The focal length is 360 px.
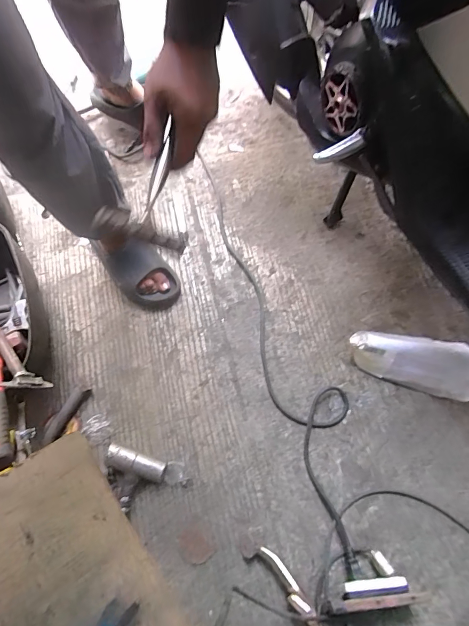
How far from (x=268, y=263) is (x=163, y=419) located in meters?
0.447

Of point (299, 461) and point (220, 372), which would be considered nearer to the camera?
point (299, 461)

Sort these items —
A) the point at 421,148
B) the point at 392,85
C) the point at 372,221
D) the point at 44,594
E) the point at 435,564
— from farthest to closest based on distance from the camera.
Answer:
the point at 372,221, the point at 435,564, the point at 421,148, the point at 392,85, the point at 44,594

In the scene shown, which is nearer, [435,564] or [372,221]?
[435,564]

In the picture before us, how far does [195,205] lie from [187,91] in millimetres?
599

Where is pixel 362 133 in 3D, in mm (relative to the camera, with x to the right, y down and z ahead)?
(193, -271, 575)

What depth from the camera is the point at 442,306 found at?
86.2 cm

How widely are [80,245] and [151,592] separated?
0.823 meters

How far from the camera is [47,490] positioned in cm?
30.3

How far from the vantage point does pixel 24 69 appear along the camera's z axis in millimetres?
439

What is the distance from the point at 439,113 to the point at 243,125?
70.8 cm

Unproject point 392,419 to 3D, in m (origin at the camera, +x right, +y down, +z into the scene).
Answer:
(0.329, 0.223, 0.753)

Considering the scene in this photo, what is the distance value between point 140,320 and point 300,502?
519 mm

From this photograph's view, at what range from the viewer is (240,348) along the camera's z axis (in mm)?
823

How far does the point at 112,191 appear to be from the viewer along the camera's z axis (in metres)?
0.711

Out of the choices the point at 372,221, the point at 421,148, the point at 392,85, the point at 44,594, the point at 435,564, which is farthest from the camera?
the point at 372,221

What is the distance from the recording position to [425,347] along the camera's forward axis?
0.767 metres

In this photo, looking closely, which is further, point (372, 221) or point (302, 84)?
point (372, 221)

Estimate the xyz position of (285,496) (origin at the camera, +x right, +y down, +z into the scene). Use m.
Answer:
(0.099, 0.362, 0.697)

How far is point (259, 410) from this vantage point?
76.6 cm

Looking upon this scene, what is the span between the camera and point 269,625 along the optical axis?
618 mm

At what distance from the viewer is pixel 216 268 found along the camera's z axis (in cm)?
89.8

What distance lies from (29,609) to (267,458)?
20.26 inches
